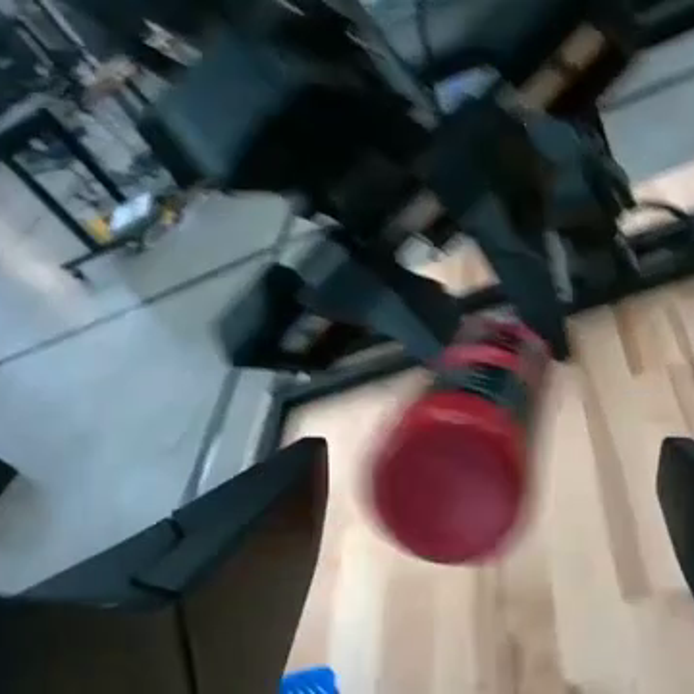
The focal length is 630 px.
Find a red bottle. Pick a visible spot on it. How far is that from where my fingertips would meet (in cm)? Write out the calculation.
Where the fingertips would meet: at (497, 462), depth ~ 11.0 cm
Red bottle: at (448, 475), depth ~ 11.7 cm
Forward = object depth - fingertip depth = 11.7 - 11.0 = 0.7 cm
Right of the fingertips ~ -0.8 cm
Down from the fingertips ~ 0.4 cm
Distance = sqrt(forward**2 + right**2 + down**2) = sqrt(0.7**2 + (-0.8)**2 + 0.4**2) = 1.1 cm
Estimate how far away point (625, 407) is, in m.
0.50
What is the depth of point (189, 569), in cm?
6.2
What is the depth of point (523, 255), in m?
0.20
